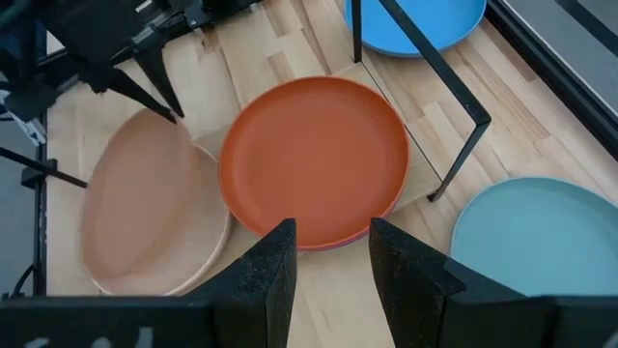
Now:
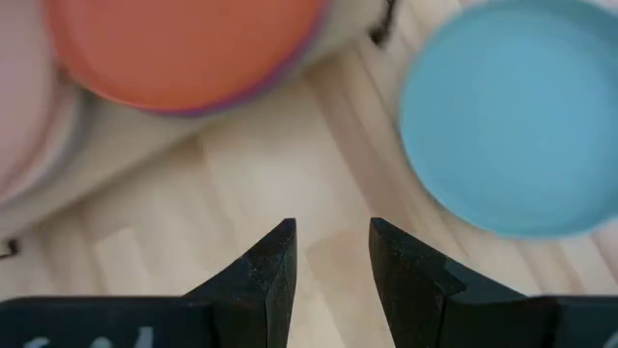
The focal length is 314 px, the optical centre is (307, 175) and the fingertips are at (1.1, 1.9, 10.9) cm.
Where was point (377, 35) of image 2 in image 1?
[431, 196]
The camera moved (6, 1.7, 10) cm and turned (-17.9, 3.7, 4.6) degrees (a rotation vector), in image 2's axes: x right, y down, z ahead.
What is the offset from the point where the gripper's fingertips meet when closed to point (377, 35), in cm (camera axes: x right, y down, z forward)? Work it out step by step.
Match in image 1: (431, 196)
Lens distortion: small
Without the rotation = (431, 196) rotated by (17.9, -3.7, -4.6) degrees = (409, 88)
Parallax in y = 88 - 35 = 53 px
Pixels from centre = 88 - 175 = -87 px
Depth = (focal length · move down - pixels from centre · move ahead) / parallax = (314 · 1.7 - (-87) · 10) / 53 = (533.8 - (-870)) / 53 = 1403.8 / 53 = 26.5 cm
Right of the camera = (x - centre x) · depth / focal length = (377 - 307) · 26.5 / 314 = 5.9 cm
Down from the camera = (y - centre y) · depth / focal length = (35 - 175) · 26.5 / 314 = -11.8 cm
Offset = (right, down, depth) - fingertips = (5.9, -11.8, 26.5) - (1.1, 1.9, 10.9) = (4.8, -13.7, 15.6) cm
Would closing now pinch that exact spot? no
